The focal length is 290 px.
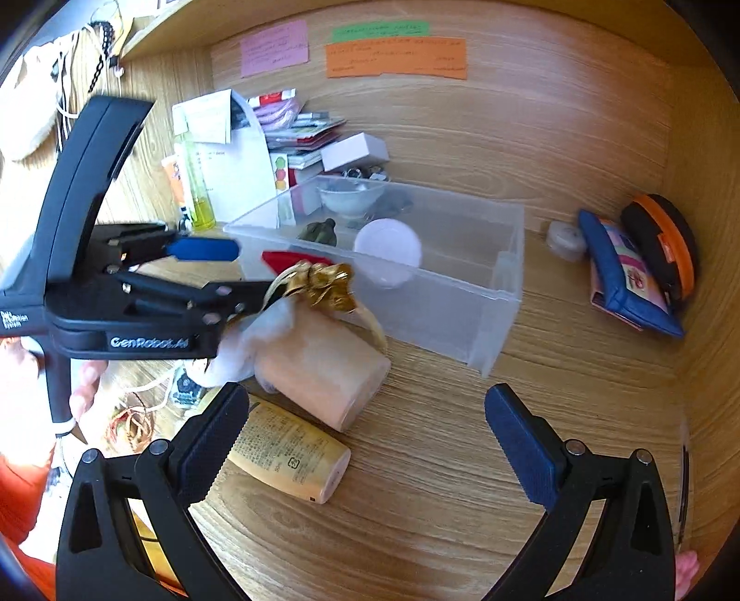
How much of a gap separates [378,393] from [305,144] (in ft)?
1.035

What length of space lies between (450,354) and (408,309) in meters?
0.050

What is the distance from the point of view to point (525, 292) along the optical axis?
26.7 centimetres

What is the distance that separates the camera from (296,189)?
0.314m

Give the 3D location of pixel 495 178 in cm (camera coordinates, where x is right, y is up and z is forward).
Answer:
(18.3, 18.2, 34.5)

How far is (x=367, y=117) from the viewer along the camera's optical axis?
0.358 metres

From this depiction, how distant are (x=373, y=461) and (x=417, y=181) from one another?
1.237 feet

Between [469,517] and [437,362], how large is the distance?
118mm

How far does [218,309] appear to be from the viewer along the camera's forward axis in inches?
4.64

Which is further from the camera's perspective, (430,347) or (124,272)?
(430,347)

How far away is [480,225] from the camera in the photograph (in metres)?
0.281

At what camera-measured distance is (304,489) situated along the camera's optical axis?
12.5cm

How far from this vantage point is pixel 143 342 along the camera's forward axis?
0.088 metres

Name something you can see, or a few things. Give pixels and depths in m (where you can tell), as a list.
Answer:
- yellow tube [289, 456]: 0.136 m
- blue pouch [625, 282]
- orange zip [666, 250]
- peach-coloured cylinder [324, 370]: 0.144 m

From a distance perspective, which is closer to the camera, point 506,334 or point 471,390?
point 506,334

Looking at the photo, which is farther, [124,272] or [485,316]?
[485,316]

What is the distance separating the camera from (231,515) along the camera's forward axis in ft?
0.413

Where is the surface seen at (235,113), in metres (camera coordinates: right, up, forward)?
(-0.168, 0.252, 0.280)
